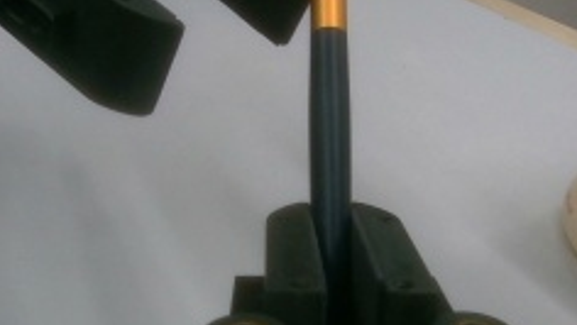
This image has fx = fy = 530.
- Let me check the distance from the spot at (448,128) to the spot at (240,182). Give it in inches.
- 5.8 inches
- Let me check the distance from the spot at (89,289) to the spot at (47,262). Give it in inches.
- 1.1 inches
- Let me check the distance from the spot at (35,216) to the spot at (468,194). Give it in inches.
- 9.0 inches
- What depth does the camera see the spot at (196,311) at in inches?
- 8.6 inches
